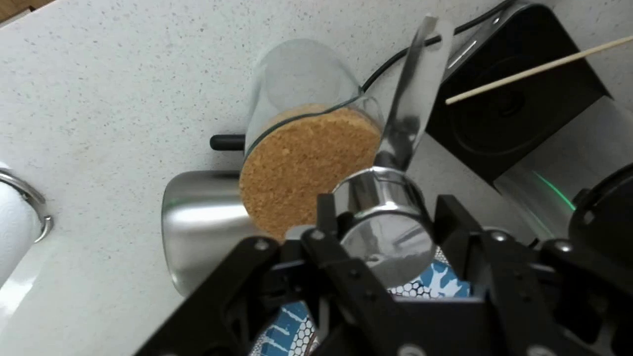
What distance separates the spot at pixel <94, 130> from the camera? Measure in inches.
17.2 in
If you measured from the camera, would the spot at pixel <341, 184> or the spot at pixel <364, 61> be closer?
The spot at pixel <341, 184>
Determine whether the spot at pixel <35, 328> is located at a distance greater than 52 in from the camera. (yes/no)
No
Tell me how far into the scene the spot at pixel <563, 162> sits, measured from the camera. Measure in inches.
17.6 in
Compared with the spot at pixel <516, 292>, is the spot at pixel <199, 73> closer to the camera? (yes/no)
No
